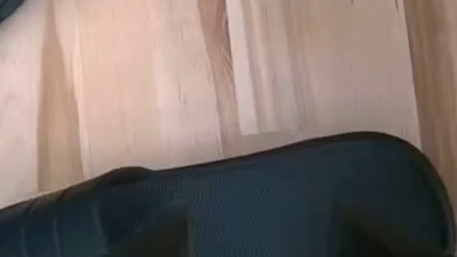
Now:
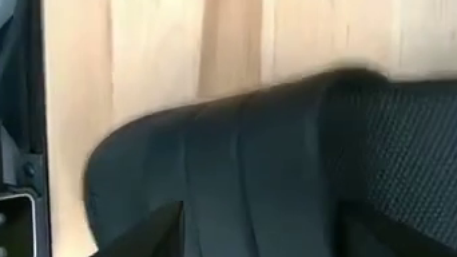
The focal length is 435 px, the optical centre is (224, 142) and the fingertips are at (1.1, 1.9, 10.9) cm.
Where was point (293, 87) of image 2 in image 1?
[91, 185]
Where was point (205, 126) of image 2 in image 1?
[35, 217]
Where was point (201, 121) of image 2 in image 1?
[33, 213]
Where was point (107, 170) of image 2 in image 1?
out of view
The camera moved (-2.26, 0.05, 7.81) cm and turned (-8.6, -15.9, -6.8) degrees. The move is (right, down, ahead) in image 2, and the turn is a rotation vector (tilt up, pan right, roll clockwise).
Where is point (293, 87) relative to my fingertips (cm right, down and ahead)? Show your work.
Same point in image 1: (91, 185)
Lens distortion: small
Corrected for the turn = (91, 185) rotated by (8.6, 15.9, 6.8) degrees = (216, 111)
Shift in x = 216 - 293 = -77 px
Pixels from centre = 216 - 224 = -8 px
Depth = (focal length * move right - pixels from centre * move ahead) / shift = (435 * (-2.26) - (-8) * 7.81) / (-77) = (-983.1 - (-62.48)) / (-77) = -920.62 / (-77) = 12.0 cm
Right of the camera = (x - centre x) * depth / focal length = (293 - 224) * 12.0 / 435 = 1.9 cm
Down from the camera = (y - centre y) * depth / focal length = (87 - 142) * 12.0 / 435 = -1.5 cm
From the fingertips = (right, down, depth) - fingertips = (1.9, -1.5, 12.0) - (1.1, 1.9, 10.9) = (0.8, -3.4, 1.1) cm
Between the fingers? no
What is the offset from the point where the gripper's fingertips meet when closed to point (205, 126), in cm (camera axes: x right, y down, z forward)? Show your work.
Same point in image 1: (35, 217)
Lens distortion: small
Corrected for the turn = (35, 217) rotated by (8.6, 15.9, 6.8) degrees = (164, 134)
Shift in x = 164 - 205 = -41 px
Pixels from centre = 164 - 224 = -60 px
Depth = (focal length * move right - pixels from centre * move ahead) / shift = (435 * (-2.26) - (-60) * 7.81) / (-41) = (-983.1 - (-468.6)) / (-41) = -514.5 / (-41) = 12.5 cm
Right of the camera = (x - centre x) * depth / focal length = (205 - 224) * 12.5 / 435 = -0.5 cm
Down from the camera = (y - centre y) * depth / focal length = (126 - 142) * 12.5 / 435 = -0.5 cm
From the fingertips = (right, down, depth) - fingertips = (-0.5, -0.5, 12.5) - (1.1, 1.9, 10.9) = (-1.6, -2.4, 1.6) cm
Between the fingers? no
